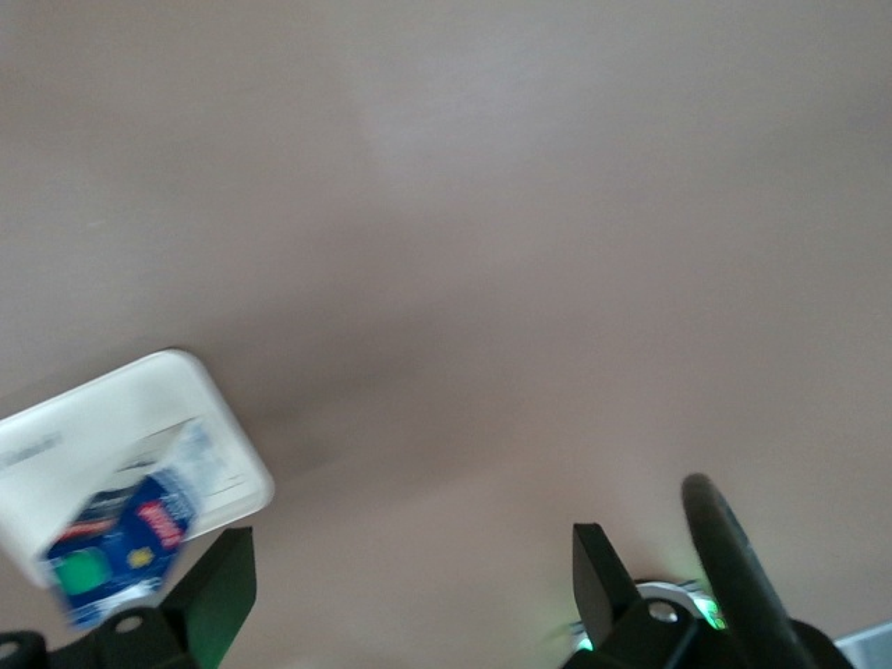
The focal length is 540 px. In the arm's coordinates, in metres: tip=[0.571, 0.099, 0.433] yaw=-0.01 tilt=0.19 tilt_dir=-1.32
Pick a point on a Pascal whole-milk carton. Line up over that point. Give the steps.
Pascal whole-milk carton: pixel (113, 556)
Spot straight below the gripper: (414, 273)
Offset right in the image ≈ -0.241 m
Offset up in the image ≈ -0.180 m
Image right, in the arm's axes = (cos(yaw), sin(yaw)) = (cos(-0.01), sin(-0.01)) = (1.000, -0.010)
Image up, in the arm's axes = (-sin(yaw), cos(yaw)) = (0.010, 1.000)
Move = offset right × image right + offset up × image up = -0.241 × (1.000, -0.010) + (-0.180) × (0.010, 1.000) = (-0.243, -0.178) m
Goal = tip + move = (0.571, 0.099) + (-0.243, -0.178) = (0.328, -0.079) m
Distance to move = √((-0.243)² + (-0.178)²) = 0.301 m
Lined up before the move (within 0.02 m)? 0.301 ≥ 0.02, so no
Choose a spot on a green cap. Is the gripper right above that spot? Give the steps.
Green cap: pixel (81, 570)
Spot straight below the gripper: (414, 273)
Offset right in the image ≈ -0.261 m
Offset up in the image ≈ -0.185 m
Image right, in the arm's axes = (cos(yaw), sin(yaw)) = (cos(-0.01), sin(-0.01)) = (1.000, -0.010)
Image up, in the arm's axes = (-sin(yaw), cos(yaw)) = (0.010, 1.000)
Move = offset right × image right + offset up × image up = -0.261 × (1.000, -0.010) + (-0.185) × (0.010, 1.000) = (-0.263, -0.182) m
Goal = tip + move = (0.571, 0.099) + (-0.263, -0.182) = (0.308, -0.083) m
Distance to move = √((-0.263)² + (-0.182)²) = 0.320 m
Lined up (within 0.02 m)? 0.320 ≥ 0.02, so no
